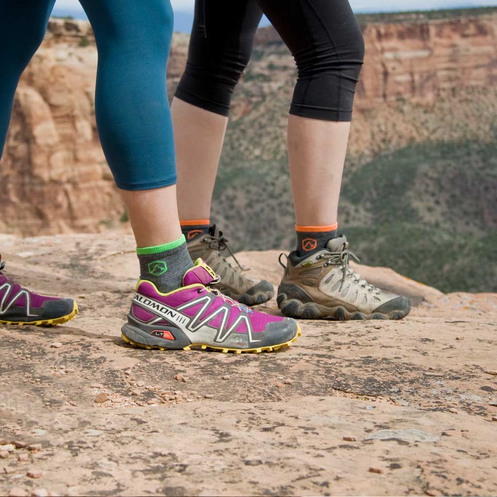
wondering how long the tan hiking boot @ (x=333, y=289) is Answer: 0.25 m.
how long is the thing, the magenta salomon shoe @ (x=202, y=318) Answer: 0.27 m.
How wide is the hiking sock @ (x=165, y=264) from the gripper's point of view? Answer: 0.09 m.
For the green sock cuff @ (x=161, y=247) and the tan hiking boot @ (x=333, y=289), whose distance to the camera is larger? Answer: The tan hiking boot.
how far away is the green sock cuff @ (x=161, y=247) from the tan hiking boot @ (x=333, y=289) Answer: 0.47 m.
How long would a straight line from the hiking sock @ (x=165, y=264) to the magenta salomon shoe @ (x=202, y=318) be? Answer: 0.11 m.
